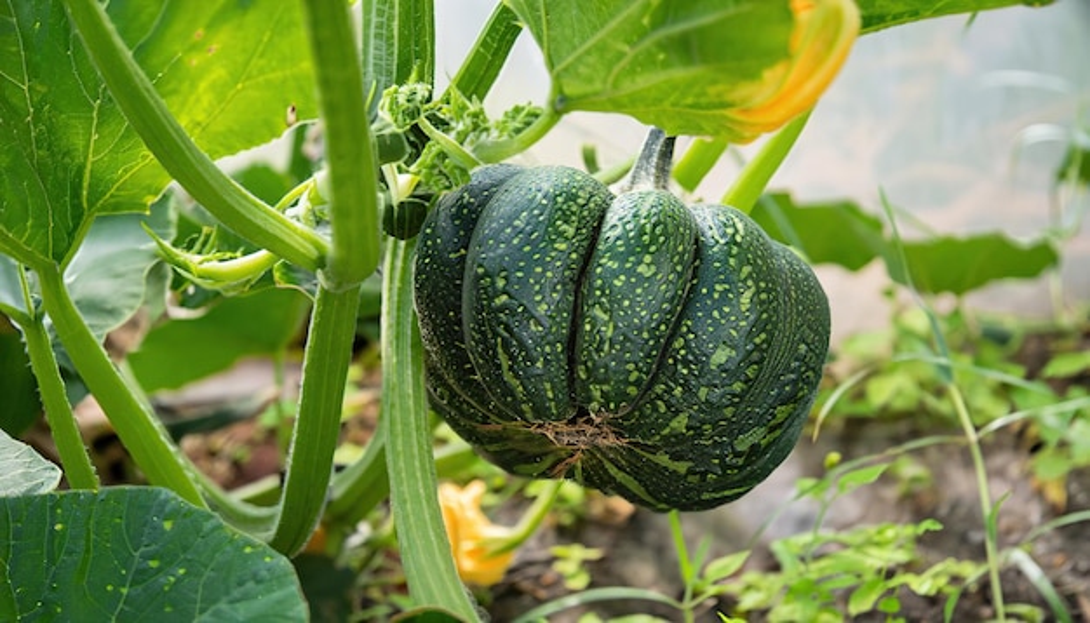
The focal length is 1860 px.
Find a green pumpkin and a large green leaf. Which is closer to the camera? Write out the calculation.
Green pumpkin: pixel (617, 333), depth ≈ 71.2 cm
Large green leaf: pixel (218, 338), depth ≈ 113.2 cm
Depths: 71.2 < 113.2
Answer: green pumpkin
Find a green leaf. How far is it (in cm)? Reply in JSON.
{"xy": [874, 239], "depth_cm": 119.6}
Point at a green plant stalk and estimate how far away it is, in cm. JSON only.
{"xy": [316, 418], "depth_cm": 75.9}
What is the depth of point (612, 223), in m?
0.726
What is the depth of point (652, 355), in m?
0.719
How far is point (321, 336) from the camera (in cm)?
74.6
